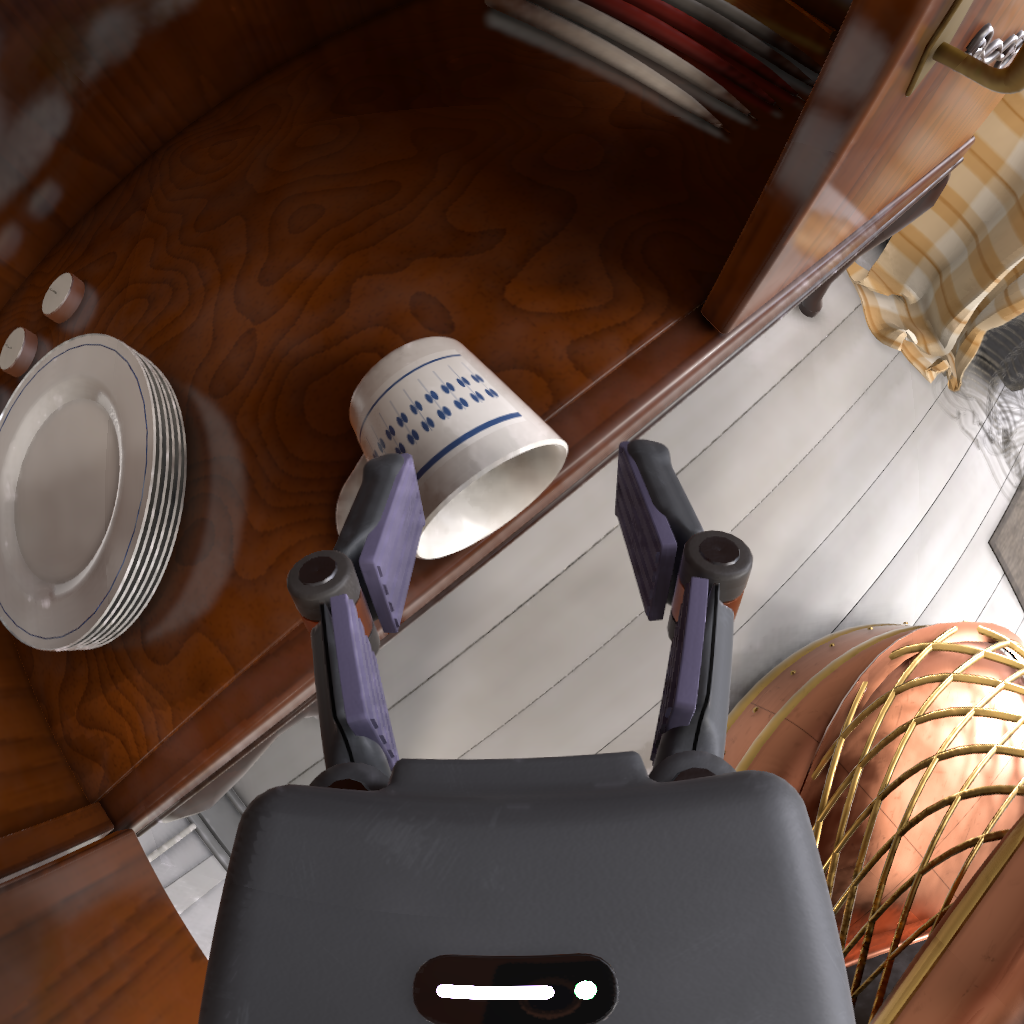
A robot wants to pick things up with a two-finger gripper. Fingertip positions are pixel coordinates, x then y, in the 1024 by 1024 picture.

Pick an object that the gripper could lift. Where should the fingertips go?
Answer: [[47, 332], [87, 269]]

